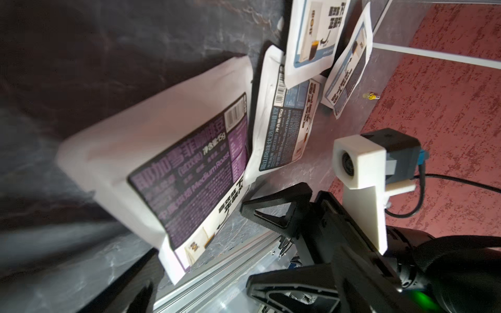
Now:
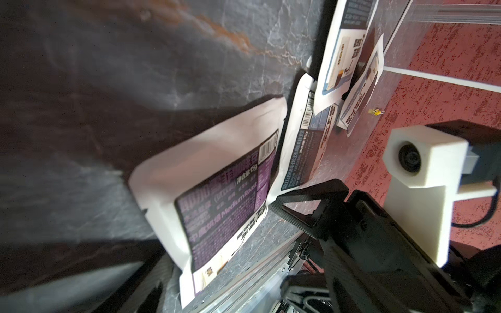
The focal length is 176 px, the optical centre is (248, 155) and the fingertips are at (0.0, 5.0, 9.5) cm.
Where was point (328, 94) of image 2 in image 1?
[302, 67]
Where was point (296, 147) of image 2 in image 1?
[271, 125]
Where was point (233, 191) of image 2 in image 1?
[201, 163]
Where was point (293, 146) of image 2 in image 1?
[267, 124]
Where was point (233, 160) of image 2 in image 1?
[193, 129]
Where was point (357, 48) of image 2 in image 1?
[335, 18]
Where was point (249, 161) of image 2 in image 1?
[214, 129]
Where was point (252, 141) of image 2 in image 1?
[213, 107]
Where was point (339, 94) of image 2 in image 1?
[319, 69]
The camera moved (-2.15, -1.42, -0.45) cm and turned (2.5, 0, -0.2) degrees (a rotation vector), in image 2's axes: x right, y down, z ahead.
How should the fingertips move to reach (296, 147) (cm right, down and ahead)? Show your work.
Same point in image 1: (271, 125)
Lens distortion: small
Without the rotation = (271, 125) rotated by (-2.5, 0, 0.2) degrees = (271, 133)
Shift in x = 271 - 296 = -25 px
Pixels from centre = 271 - 248 = 23 px
Depth = (focal length × move right - pixels from centre × move ahead) / shift = (176 × (-2.15) - 23 × (-0.45)) / (-25) = (-378.4 - (-10.35)) / (-25) = -368.05 / (-25) = 14.7 cm
Right of the camera = (x - centre x) × depth / focal length = (296 - 248) × 14.7 / 176 = 4.0 cm
Down from the camera = (y - centre y) × depth / focal length = (147 - 155) × 14.7 / 176 = -0.7 cm
From the fingertips = (right, down, depth) - fingertips = (4.0, -0.7, 14.7) - (0.0, 5.0, 9.5) = (4.0, -5.7, 5.2) cm
Between the fingers? no
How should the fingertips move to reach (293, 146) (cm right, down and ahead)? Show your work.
Same point in image 1: (267, 124)
Lens distortion: small
Without the rotation = (267, 124) rotated by (-2.5, 0, 0.2) degrees = (267, 132)
Shift in x = 267 - 293 = -26 px
Pixels from centre = 267 - 248 = 19 px
Depth = (focal length × move right - pixels from centre × move ahead) / shift = (176 × (-2.15) - 19 × (-0.45)) / (-26) = (-378.4 - (-8.55)) / (-26) = -369.85 / (-26) = 14.2 cm
Right of the camera = (x - centre x) × depth / focal length = (293 - 248) × 14.2 / 176 = 3.6 cm
Down from the camera = (y - centre y) × depth / focal length = (146 - 155) × 14.2 / 176 = -0.7 cm
From the fingertips = (right, down, depth) - fingertips = (3.6, -0.7, 14.2) - (0.0, 5.0, 9.5) = (3.6, -5.7, 4.7) cm
Between the fingers? no
